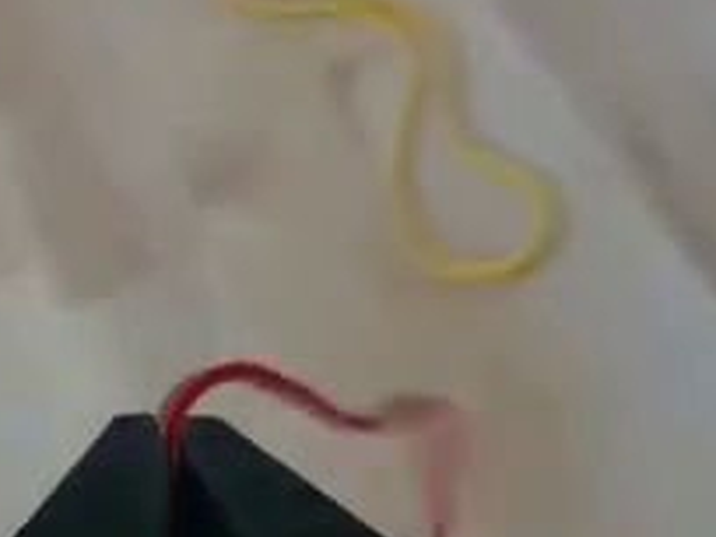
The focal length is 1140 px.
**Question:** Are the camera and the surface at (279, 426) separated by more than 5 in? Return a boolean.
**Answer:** True

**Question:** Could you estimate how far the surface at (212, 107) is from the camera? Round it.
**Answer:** 12 in

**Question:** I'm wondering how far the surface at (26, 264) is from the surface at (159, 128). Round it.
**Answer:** 2 in

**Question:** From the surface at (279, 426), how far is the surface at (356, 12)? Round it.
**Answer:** 5 in

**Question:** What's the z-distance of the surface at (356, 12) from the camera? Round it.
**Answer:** 12 in

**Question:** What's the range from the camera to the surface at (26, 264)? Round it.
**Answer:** 12 in

